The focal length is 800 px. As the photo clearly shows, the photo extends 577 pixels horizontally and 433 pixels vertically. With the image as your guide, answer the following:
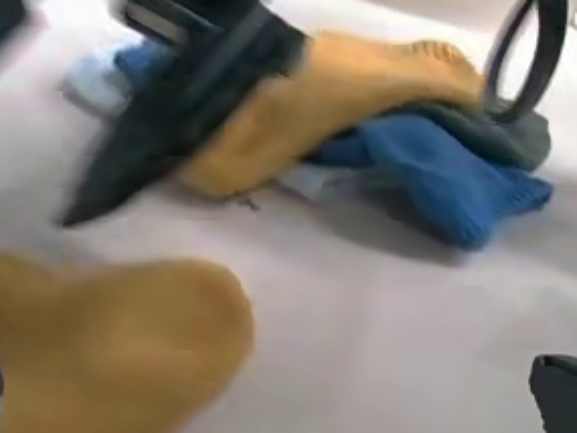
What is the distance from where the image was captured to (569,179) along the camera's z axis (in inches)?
14.65

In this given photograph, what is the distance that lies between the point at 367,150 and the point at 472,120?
0.187 feet

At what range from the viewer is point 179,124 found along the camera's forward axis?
8.51 inches

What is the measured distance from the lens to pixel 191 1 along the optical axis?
22.0 centimetres

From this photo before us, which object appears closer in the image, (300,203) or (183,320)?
(183,320)

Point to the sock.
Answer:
[9, 419]

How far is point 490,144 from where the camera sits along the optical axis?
13.63 inches

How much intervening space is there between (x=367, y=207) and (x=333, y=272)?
52 millimetres

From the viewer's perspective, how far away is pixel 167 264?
25.5cm

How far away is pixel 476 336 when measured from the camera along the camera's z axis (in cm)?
26.7

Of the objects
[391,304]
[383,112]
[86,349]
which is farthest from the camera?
[383,112]

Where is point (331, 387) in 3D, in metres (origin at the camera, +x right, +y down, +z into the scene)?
(0.013, 0.051, 0.234)

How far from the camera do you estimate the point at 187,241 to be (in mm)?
289

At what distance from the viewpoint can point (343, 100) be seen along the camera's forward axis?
0.322 m

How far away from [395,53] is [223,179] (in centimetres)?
10.7

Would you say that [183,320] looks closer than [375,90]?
Yes

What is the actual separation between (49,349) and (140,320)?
30 mm

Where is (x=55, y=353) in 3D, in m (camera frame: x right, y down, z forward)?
(-0.066, 0.039, 0.219)
